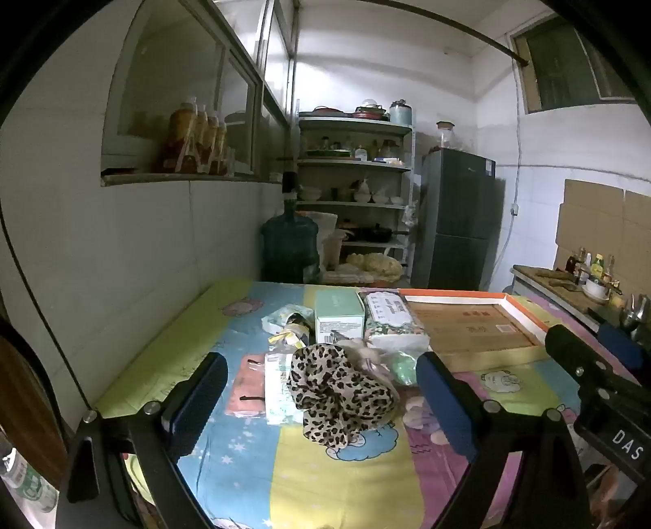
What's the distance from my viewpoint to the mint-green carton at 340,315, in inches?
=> Around 13 in.
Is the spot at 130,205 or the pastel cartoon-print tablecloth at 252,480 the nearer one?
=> The pastel cartoon-print tablecloth at 252,480, by the look of it.
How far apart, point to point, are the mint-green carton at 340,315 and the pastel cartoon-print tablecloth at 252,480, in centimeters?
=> Approximately 22 cm.
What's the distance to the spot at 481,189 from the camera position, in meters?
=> The depth is 1.69 m.
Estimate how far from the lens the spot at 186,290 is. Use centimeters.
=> Looks like 48 cm.
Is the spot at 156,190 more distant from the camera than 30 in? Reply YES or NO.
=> NO
